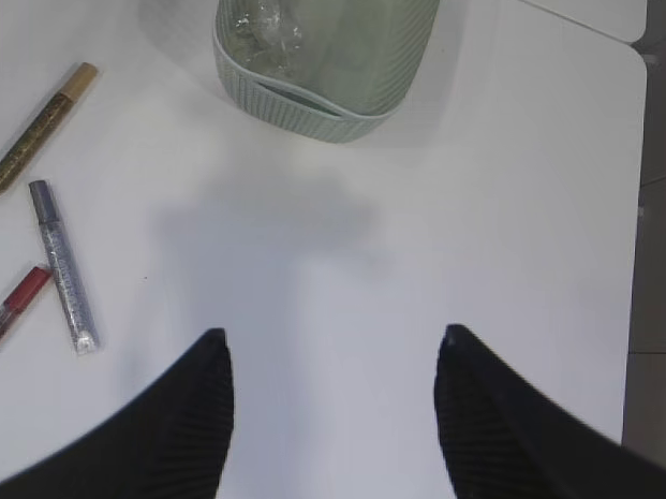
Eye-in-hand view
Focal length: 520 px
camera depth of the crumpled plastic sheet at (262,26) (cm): 42.0
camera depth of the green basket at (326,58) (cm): 46.2
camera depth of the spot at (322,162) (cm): 45.5
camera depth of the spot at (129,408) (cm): 8.6
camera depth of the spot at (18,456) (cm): 36.3
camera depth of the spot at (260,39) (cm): 42.7
